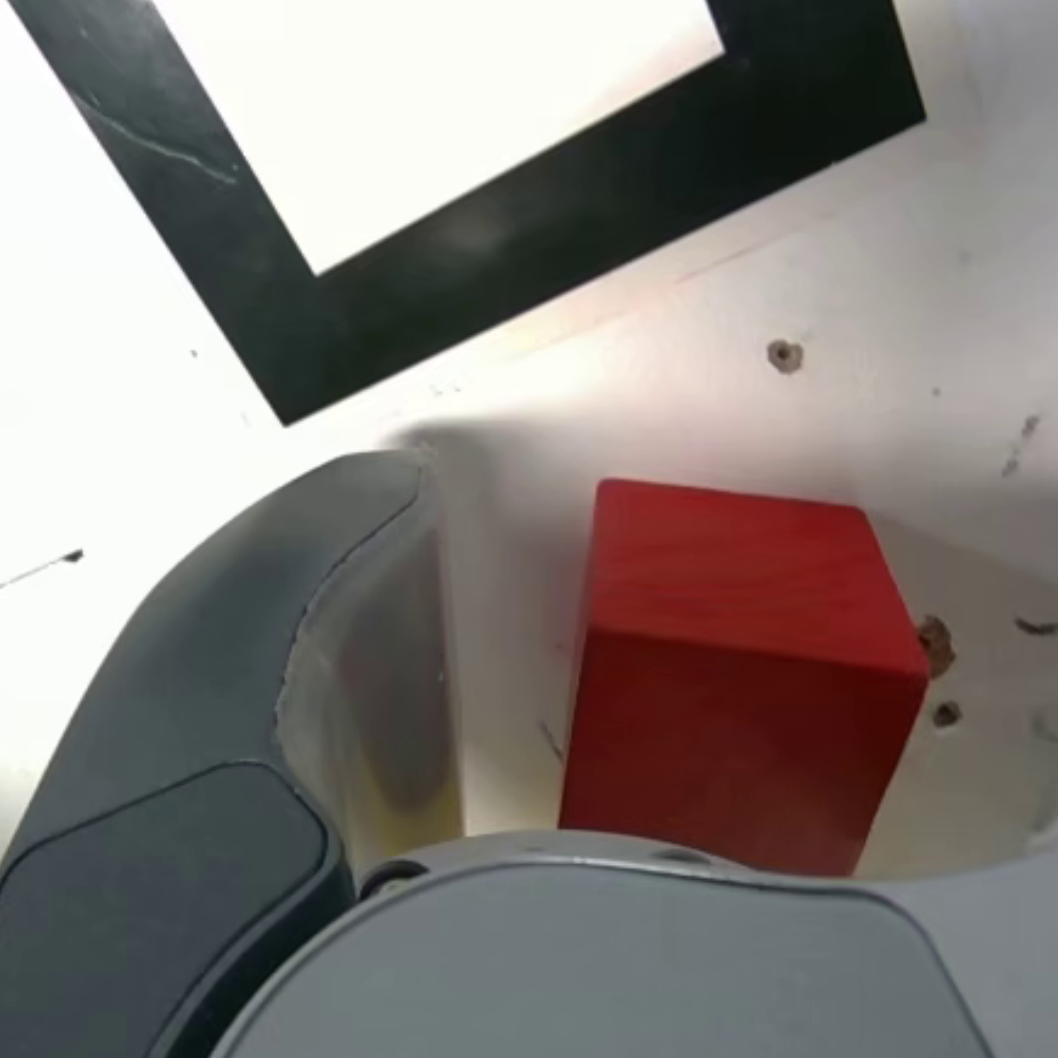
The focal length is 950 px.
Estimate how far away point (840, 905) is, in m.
0.056
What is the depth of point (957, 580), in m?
0.144
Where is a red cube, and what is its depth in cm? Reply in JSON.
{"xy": [735, 677], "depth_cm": 11.0}
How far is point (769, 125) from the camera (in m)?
0.117
